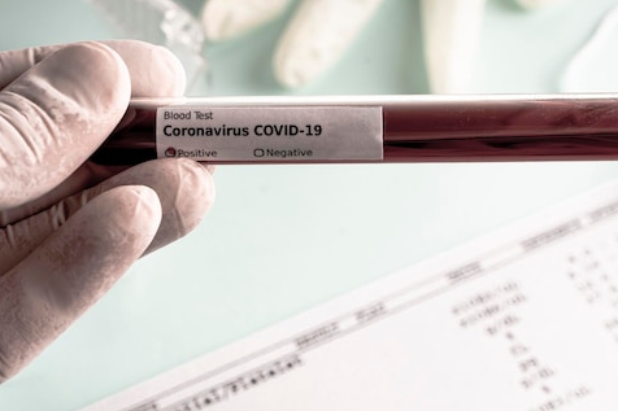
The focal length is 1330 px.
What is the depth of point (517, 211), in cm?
38.6
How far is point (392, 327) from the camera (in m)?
0.359
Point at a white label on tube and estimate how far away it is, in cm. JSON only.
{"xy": [270, 134], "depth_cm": 30.8}
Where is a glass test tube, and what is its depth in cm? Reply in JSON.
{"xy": [440, 130], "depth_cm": 31.2}
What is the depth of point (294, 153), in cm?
31.0
